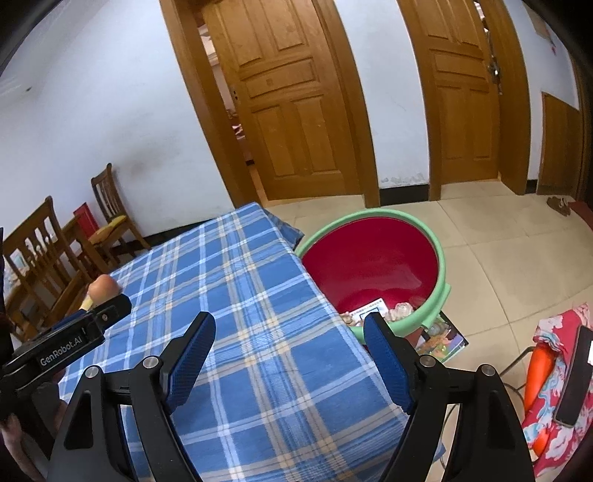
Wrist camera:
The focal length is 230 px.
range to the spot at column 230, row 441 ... 6.0 in
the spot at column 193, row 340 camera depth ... 3.5 in
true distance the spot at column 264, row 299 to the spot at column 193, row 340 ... 7.9 in
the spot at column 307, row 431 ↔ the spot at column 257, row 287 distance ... 7.9 in
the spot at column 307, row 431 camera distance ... 6.0 in
